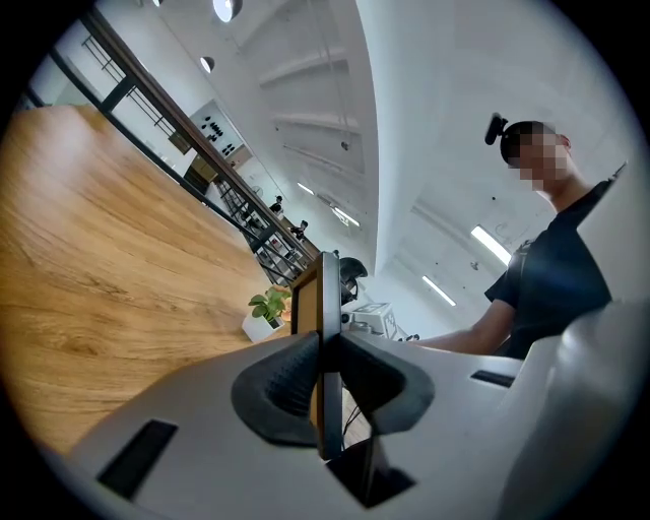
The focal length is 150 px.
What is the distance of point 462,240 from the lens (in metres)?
2.512

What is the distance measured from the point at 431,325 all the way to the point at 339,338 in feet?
18.704

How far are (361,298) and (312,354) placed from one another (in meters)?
5.450

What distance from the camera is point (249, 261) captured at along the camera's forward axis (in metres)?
0.671

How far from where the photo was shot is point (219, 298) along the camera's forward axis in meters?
0.318

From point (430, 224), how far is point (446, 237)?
0.458m

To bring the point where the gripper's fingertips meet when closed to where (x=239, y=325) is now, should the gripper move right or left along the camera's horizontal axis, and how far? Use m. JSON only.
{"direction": "left", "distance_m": 0.205}

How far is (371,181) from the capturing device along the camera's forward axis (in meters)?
1.743

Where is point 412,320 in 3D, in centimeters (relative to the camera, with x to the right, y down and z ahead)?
(284.0, 203.2, 437.6)

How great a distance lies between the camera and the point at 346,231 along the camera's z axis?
571.4cm

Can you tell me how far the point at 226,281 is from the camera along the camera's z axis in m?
0.396

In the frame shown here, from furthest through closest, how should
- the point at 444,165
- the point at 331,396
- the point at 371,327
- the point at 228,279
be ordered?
1. the point at 444,165
2. the point at 228,279
3. the point at 371,327
4. the point at 331,396

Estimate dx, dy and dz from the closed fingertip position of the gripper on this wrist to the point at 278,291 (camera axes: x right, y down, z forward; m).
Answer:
(-0.111, 0.022, 0.215)

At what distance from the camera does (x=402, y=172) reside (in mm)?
1954

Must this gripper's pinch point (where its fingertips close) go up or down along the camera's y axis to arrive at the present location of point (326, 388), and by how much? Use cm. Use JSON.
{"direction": "down", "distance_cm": 4.2}

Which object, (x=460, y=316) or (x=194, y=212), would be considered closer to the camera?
(x=194, y=212)

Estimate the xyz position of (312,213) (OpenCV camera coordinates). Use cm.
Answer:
(-51.3, -174.4, 586.2)

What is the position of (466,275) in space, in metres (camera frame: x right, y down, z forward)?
(3.526, 0.443, 3.006)

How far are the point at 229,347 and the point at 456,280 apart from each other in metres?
5.001

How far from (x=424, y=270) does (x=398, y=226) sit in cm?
209.3

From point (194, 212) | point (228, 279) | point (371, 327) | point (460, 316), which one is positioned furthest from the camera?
point (460, 316)

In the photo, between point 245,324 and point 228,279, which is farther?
point 228,279

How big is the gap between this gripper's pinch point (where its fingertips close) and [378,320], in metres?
0.148

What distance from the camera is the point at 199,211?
53.2cm

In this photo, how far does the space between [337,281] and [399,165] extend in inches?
91.09

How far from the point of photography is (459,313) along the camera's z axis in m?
3.695
